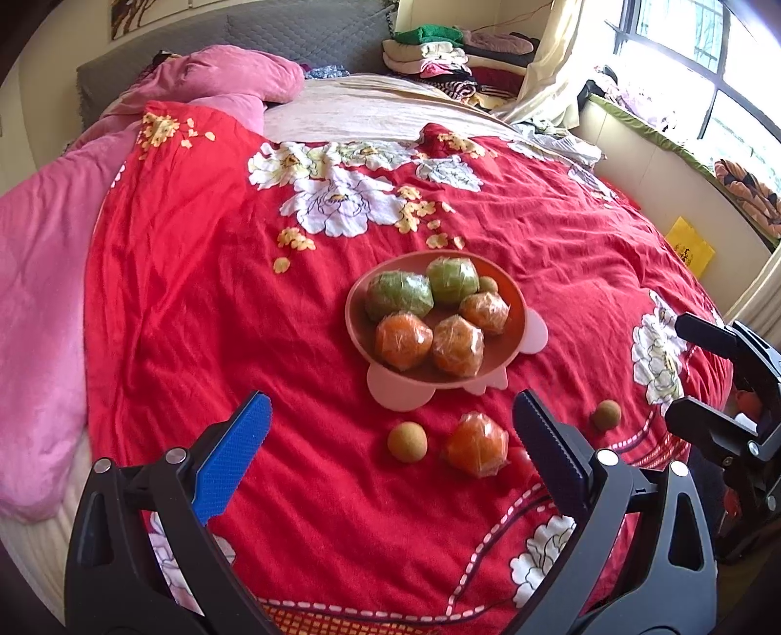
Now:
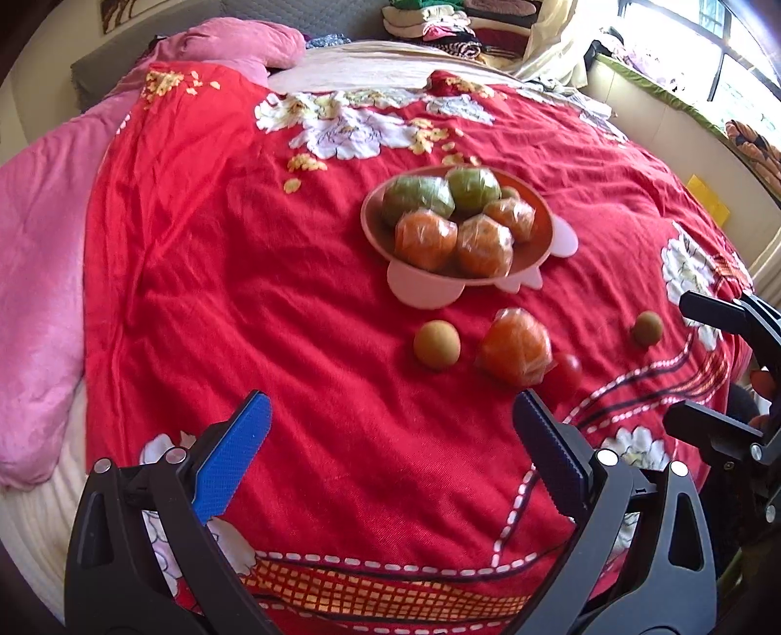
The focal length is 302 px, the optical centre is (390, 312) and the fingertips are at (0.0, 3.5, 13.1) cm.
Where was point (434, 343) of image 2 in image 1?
[405, 443]
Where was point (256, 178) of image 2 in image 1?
[248, 250]
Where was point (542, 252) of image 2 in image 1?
[511, 351]
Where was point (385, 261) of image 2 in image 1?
[366, 363]
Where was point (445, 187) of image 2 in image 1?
[426, 285]
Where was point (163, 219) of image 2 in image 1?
[158, 286]
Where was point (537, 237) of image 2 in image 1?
[509, 331]
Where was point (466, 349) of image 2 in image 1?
[433, 443]
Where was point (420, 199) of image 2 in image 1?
[401, 300]
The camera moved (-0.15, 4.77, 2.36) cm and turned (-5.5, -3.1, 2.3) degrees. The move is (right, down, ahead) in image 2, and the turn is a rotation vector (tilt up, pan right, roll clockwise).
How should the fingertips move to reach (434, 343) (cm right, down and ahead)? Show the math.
Match in image 1: (405, 443)
Lens distortion: too large to triangulate
Estimated depth ≈ 15.8 cm
Right of the camera = (x - centre x) · depth / focal length = (434 - 390) · 15.8 / 302 = 2.3 cm
Down from the camera = (y - centre y) · depth / focal length = (343 - 312) · 15.8 / 302 = 1.6 cm
Offset = (right, down, depth) - fingertips = (2.3, 1.6, 15.8) - (0.0, 3.5, 13.1) = (2.3, -1.9, 2.7) cm
Between the fingers? no
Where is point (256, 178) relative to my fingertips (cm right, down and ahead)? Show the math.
Match in image 1: (248, 250)
Lens distortion: too large to triangulate
Estimated depth ≈ 25.4 cm
Right of the camera ≈ -13.1 cm
Down from the camera ≈ -13.2 cm
Offset = (right, down, depth) - fingertips = (-13.1, -13.2, 25.4) - (0.0, 3.5, 13.1) = (-13.1, -16.7, 12.3) cm
Between the fingers? no
